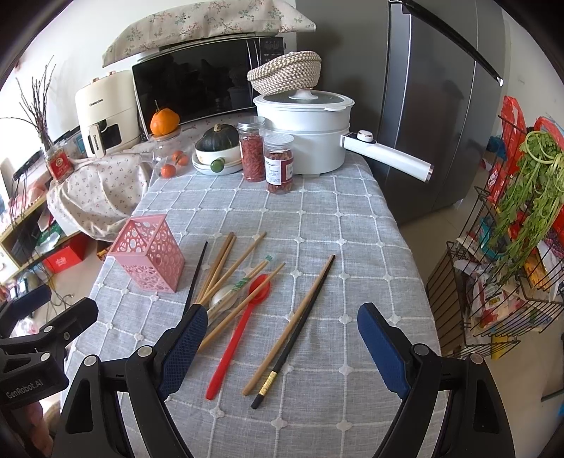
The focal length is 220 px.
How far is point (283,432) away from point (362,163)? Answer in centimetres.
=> Approximately 59.6 cm
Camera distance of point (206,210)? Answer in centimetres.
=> Approximately 42.3 cm
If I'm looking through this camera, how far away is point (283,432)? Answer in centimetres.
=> Approximately 17.2 cm
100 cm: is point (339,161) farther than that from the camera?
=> No
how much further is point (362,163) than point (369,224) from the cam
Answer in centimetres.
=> Approximately 14.8 cm
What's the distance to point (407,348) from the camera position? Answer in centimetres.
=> Approximately 6.9 cm
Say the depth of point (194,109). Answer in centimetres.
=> Approximately 50.3 cm
